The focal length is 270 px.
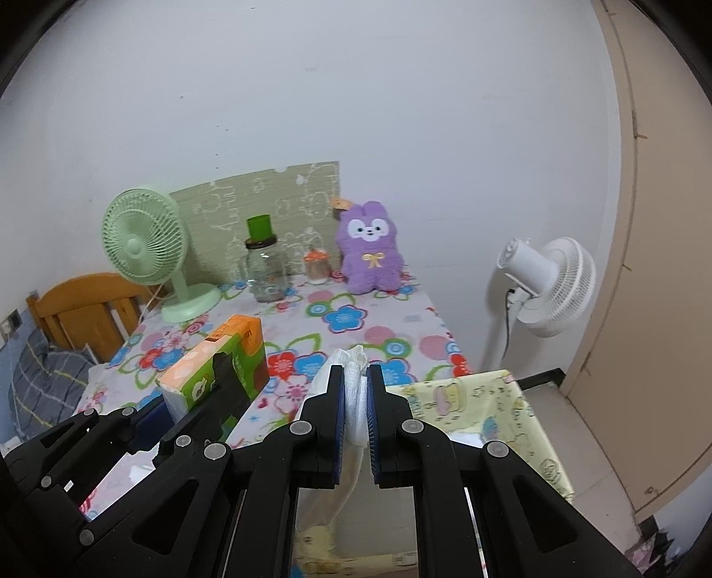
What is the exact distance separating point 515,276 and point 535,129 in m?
0.468

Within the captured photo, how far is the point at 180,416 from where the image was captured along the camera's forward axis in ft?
0.354

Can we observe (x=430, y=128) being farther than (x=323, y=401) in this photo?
Yes

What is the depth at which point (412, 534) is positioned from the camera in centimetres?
18.4

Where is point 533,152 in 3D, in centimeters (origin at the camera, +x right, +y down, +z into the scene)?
(53.5, -45.5, 59.2)

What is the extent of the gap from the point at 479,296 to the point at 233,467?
88.3 cm

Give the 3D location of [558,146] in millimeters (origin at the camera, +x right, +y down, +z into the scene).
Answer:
(645, -500, 574)

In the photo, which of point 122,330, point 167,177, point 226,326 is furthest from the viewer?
point 122,330

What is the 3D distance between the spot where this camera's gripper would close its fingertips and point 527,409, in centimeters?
17.6

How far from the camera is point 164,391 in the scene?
10.3 centimetres

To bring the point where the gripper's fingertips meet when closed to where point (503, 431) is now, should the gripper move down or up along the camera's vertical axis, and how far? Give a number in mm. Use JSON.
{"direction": "down", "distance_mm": 89}

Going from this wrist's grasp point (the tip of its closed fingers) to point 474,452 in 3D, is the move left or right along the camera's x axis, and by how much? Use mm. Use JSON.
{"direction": "right", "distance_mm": 36}

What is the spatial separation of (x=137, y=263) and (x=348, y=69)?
0.645 m

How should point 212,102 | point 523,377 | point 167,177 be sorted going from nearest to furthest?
point 212,102
point 167,177
point 523,377

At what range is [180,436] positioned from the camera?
0.087 meters

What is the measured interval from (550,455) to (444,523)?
0.621ft

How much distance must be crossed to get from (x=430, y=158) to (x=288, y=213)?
39.0cm

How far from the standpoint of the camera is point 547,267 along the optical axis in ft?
1.897

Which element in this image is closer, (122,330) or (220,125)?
(220,125)

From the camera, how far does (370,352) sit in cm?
43.5

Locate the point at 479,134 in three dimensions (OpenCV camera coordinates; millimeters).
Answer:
(337, -457, 572)

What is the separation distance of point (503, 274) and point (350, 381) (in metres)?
0.838

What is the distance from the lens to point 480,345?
3.051 feet

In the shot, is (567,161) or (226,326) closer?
(226,326)

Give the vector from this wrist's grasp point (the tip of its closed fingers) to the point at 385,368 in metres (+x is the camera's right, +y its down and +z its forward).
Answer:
(0.046, 0.058, 0.272)

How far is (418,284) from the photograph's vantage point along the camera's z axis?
24.67 inches

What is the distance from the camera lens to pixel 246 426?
317 mm
